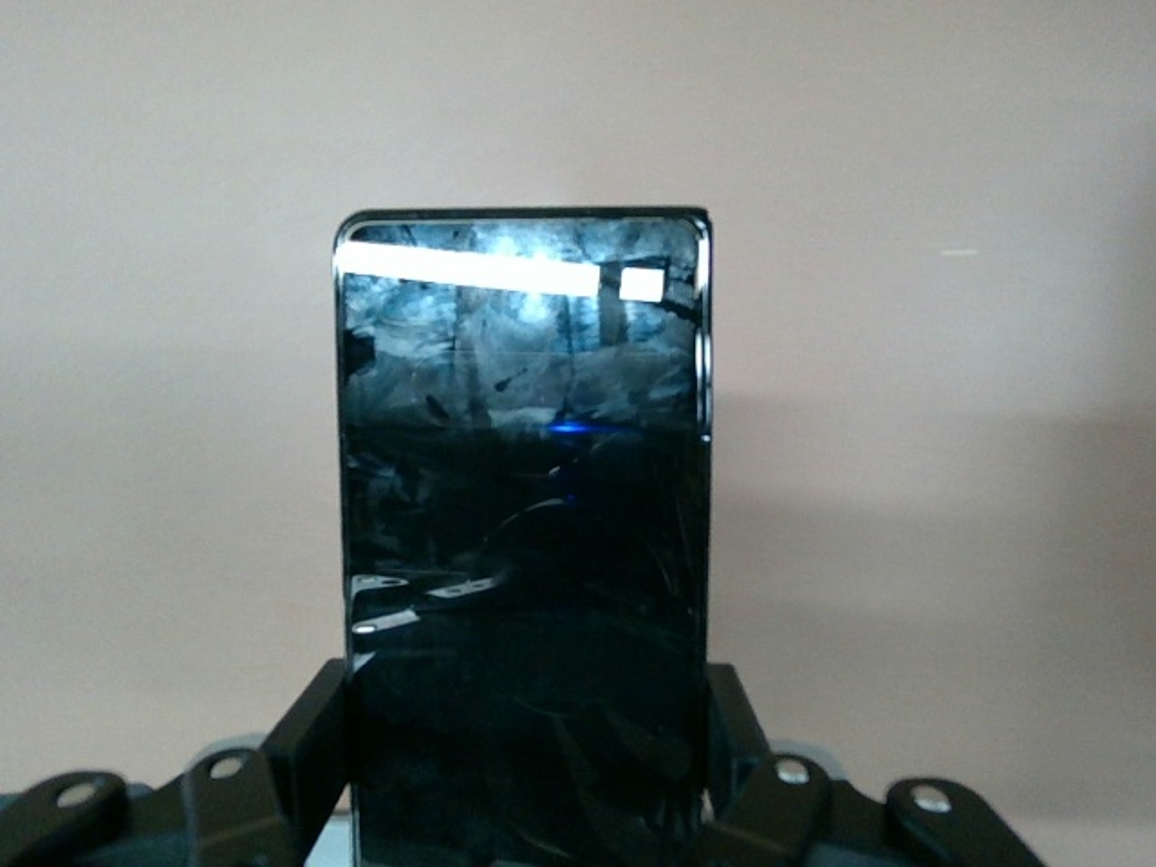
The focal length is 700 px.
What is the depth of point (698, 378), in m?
0.126
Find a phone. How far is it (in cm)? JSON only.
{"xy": [524, 351], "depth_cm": 12.8}
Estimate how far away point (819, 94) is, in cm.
32.6
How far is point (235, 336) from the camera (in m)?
0.326
